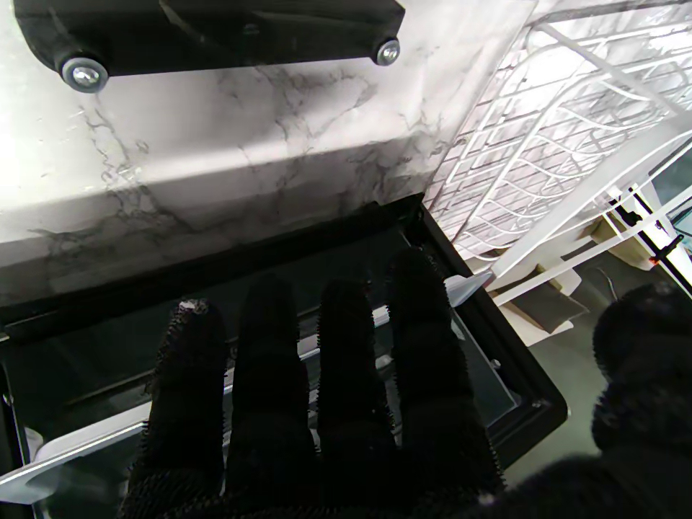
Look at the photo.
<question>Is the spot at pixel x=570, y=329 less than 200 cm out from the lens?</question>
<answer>Yes.</answer>
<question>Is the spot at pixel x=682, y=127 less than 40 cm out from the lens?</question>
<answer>Yes.</answer>
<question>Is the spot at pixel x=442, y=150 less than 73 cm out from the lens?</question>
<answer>Yes.</answer>
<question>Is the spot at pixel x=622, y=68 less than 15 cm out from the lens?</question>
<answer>No.</answer>
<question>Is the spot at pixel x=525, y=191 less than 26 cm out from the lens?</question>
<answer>No.</answer>
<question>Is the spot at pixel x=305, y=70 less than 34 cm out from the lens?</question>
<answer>Yes.</answer>
